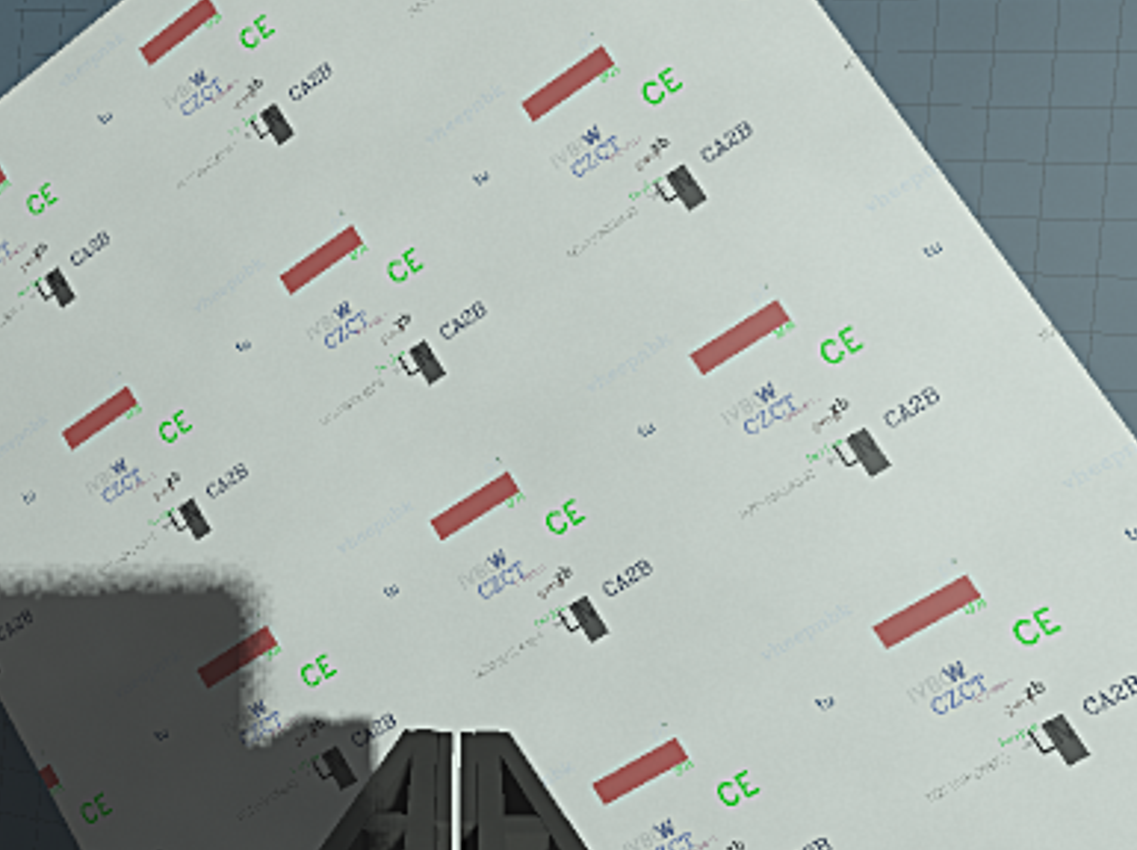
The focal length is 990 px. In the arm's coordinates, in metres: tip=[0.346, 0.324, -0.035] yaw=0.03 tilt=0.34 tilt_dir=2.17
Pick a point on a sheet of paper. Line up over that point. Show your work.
Sheet of paper: pixel (574, 485)
Where the gripper would land: (519, 679)
Error right in the image: about 0.010 m
Error up in the image: about 0.038 m
Image right, in the arm's axes = (cos(yaw), sin(yaw)) = (cos(0.03), sin(0.03)) = (1.000, 0.030)
Image up, in the arm's axes = (-sin(yaw), cos(yaw)) = (-0.030, 1.000)
Move = error right * image right + error up * image up = 0.010 * (1.000, 0.030) + 0.038 * (-0.030, 1.000) = (0.009, 0.038) m
New position = tip + move = (0.346, 0.324) + (0.009, 0.038) = (0.355, 0.362) m
Length of the move = sqrt(0.009^2 + 0.038^2) = 0.039 m
Lined up before moving (within 0.02 m)? 0.039 >= 0.02, so no
